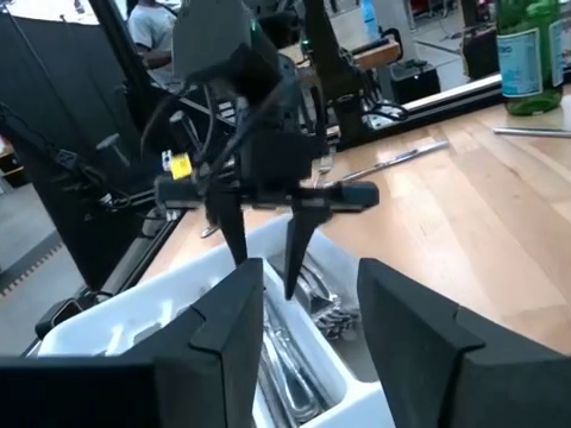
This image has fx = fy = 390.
**Question:** How far ahead along the tool axis is the white divided tray @ <105, 331> from the TCP (cm)?
**Answer:** 26.3 centimetres

**Question:** Should the hand be moved left or right to match up with the white divided tray @ <105, 331>?
**Answer:** left

**Question:** Gripper vs the white divided tray @ <105, 331> in the camera picture: move up or move down to point straight at it?
**Answer:** down

